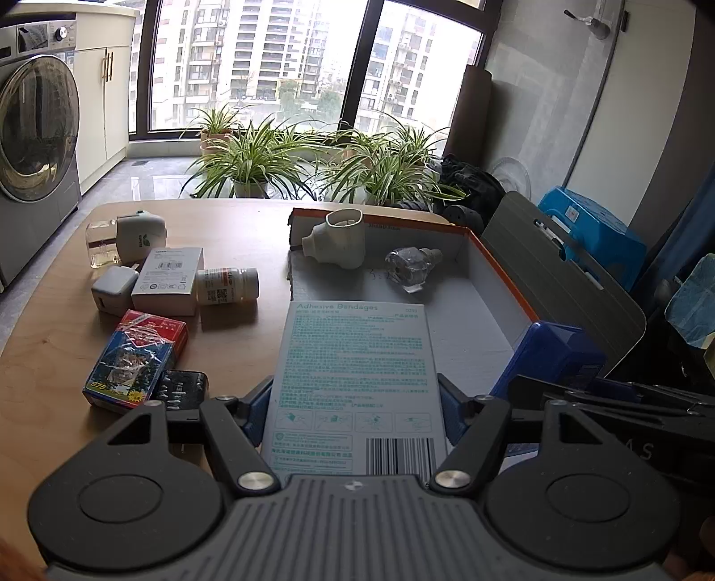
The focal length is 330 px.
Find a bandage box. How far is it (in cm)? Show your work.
Location: (358, 380)
Endpoints: (272, 389), (438, 391)
Apparent span = sqrt((438 - 272)**2 + (391 - 389)**2) = 166 px
Actual span ~ 6.5 cm
Distance from the camera = focal length * actual span / apparent span = 330 * 6.5 / 166 = 12.9 cm
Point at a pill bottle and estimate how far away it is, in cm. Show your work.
Location: (228, 286)
Endpoints: (226, 267), (228, 304)
Apparent span = sqrt((228 - 226)**2 + (304 - 267)**2) = 37 px
Actual span ~ 3.2 cm
Distance from the camera = focal length * actual span / apparent span = 330 * 3.2 / 37 = 28.5 cm
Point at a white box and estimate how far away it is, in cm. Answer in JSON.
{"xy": [170, 279], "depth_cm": 26.2}
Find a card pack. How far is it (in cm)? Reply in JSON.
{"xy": [134, 358], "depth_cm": 20.3}
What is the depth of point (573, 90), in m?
0.960
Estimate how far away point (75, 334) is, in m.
0.219
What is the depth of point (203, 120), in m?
1.381
